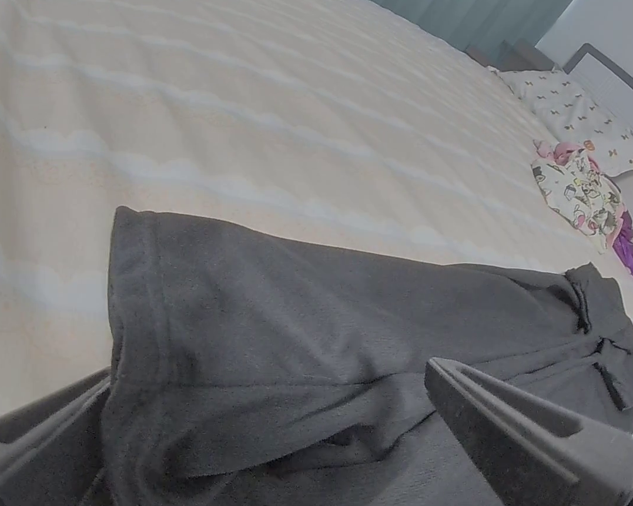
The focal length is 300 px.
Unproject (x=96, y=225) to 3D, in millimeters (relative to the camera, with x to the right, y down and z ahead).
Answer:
(-96, -10, 113)

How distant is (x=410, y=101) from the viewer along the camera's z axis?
1.227ft

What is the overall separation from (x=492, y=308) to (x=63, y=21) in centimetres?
40.6

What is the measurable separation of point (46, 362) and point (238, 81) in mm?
230

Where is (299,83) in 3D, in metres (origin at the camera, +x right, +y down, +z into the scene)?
(-0.014, -0.161, 0.262)

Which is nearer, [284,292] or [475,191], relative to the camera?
[284,292]

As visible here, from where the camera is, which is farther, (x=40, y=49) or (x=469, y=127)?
(x=469, y=127)

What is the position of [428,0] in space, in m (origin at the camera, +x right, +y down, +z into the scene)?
(0.591, -1.219, 1.173)

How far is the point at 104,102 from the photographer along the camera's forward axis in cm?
14.5

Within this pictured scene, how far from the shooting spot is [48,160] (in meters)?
0.111

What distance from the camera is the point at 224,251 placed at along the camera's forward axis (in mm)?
124

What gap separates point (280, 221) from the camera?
0.541ft

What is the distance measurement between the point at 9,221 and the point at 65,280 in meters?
0.040

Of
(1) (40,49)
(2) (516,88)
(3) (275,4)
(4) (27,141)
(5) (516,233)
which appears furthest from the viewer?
(2) (516,88)

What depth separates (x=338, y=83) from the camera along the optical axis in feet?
0.984

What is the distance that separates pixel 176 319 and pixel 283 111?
18.6 centimetres

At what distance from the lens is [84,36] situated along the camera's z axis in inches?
6.47

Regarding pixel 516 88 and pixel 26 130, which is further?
pixel 516 88

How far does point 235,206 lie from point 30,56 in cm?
19.3

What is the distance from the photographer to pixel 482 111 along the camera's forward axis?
22.47 inches

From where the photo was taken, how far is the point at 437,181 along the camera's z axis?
27.9 centimetres

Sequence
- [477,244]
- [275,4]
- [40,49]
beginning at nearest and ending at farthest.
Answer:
[40,49] < [477,244] < [275,4]

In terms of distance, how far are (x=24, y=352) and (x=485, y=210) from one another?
36.7 cm
